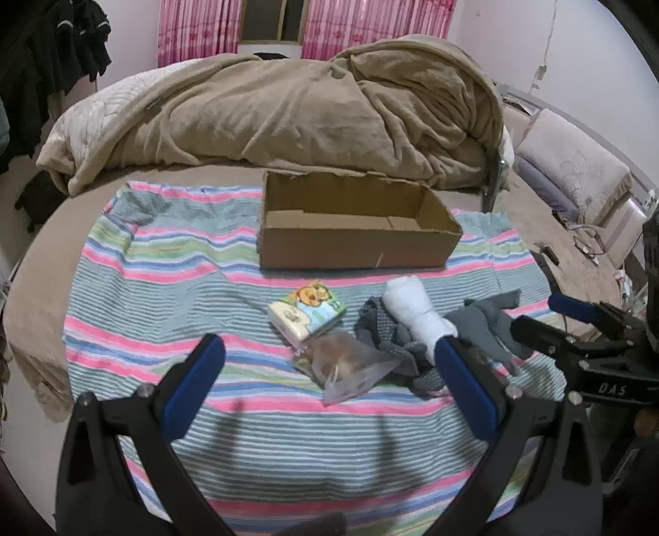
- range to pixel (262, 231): 246 mm
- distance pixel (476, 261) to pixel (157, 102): 713 mm
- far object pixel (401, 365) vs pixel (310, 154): pixel (310, 154)
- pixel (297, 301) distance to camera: 234 mm
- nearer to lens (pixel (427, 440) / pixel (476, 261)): pixel (427, 440)
